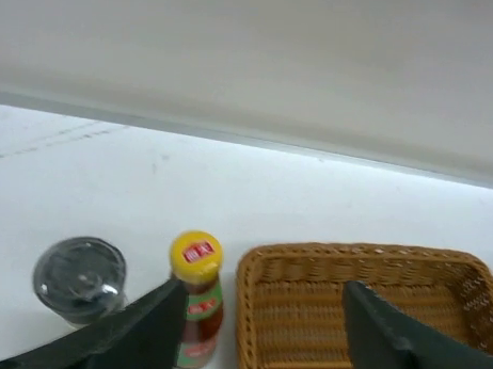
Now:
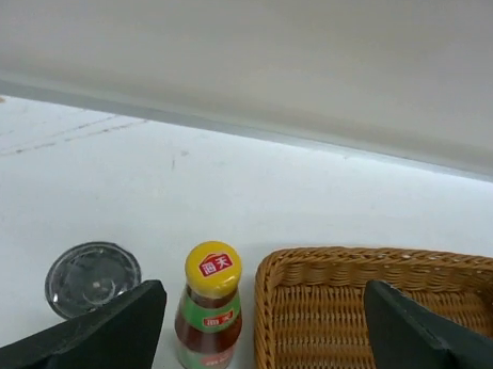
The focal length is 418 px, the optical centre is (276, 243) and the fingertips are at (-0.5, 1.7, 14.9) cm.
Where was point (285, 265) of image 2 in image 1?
[265, 260]
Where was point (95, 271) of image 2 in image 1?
[81, 264]
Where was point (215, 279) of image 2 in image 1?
[197, 266]
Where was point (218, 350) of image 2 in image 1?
[200, 339]
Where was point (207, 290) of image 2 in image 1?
[190, 276]
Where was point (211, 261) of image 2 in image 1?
[194, 248]
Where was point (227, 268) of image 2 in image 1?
[209, 255]
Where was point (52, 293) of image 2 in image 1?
[40, 286]
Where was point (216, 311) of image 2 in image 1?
[199, 298]
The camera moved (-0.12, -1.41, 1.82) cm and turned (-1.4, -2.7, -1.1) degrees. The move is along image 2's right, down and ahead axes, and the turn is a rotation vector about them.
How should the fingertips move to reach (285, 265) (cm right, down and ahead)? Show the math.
In image 1: (265, 260)
Lens distortion: small
Without the rotation = (265, 260) rotated by (1.4, 2.7, 1.1) degrees = (284, 250)
Parallax in y = 250 − 265 = -15 px
Pixels from centre = 250 − 243 = 7 px
Depth = (focal length × move down − pixels from centre × move ahead) ÷ parallax = (418 × (-1.41) − 7 × 1.82) ÷ (-15) = (-589.38 − 12.74) ÷ (-15) = -602.12 ÷ (-15) = 40.1 cm
Right of the camera = (x − centre x) × depth ÷ focal length = (285 − 276) × 40.1 ÷ 418 = 0.9 cm
Down from the camera = (y − centre y) × depth ÷ focal length = (265 − 243) × 40.1 ÷ 418 = 2.1 cm
Offset = (right, down, depth) − fingertips = (0.9, 2.1, 40.1) − (-0.5, 1.7, 14.9) = (1.4, 0.4, 25.2) cm
Between the fingers? no
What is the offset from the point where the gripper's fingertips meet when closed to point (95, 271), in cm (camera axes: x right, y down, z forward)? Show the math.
In image 1: (81, 264)
Lens distortion: small
Without the rotation = (81, 264) rotated by (1.4, 2.7, 1.1) degrees = (104, 250)
Parallax in y = 250 − 271 = -21 px
Pixels from centre = 250 − 243 = 7 px
Depth = (focal length × move down − pixels from centre × move ahead) ÷ parallax = (418 × (-1.41) − 7 × 1.82) ÷ (-21) = (-589.38 − 12.74) ÷ (-21) = -602.12 ÷ (-21) = 28.7 cm
Right of the camera = (x − centre x) × depth ÷ focal length = (95 − 276) × 28.7 ÷ 418 = -12.4 cm
Down from the camera = (y − centre y) × depth ÷ focal length = (271 − 243) × 28.7 ÷ 418 = 1.9 cm
Offset = (right, down, depth) − fingertips = (-12.4, 1.9, 28.7) − (-0.5, 1.7, 14.9) = (-11.9, 0.2, 13.8) cm
Between the fingers? no
